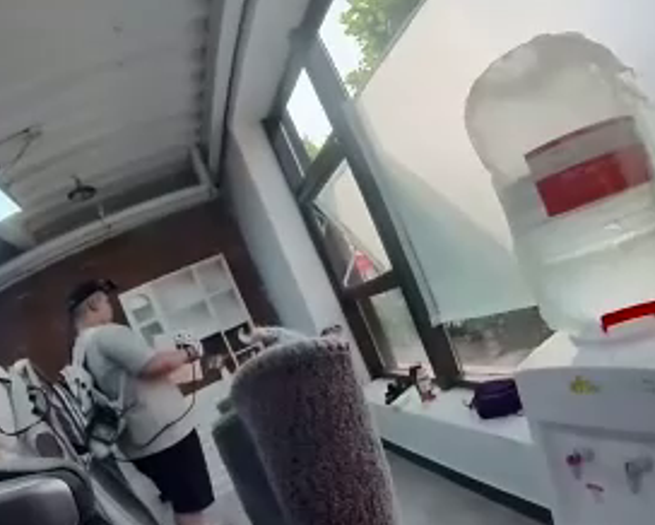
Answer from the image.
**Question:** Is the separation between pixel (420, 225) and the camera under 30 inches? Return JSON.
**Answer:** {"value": false}

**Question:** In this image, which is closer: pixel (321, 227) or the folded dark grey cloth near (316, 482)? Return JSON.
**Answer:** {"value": "folded dark grey cloth near (316, 482)"}

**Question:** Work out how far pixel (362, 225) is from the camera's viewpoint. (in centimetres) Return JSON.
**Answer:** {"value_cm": 235.1}

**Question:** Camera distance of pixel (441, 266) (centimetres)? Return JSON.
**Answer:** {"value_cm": 177.8}

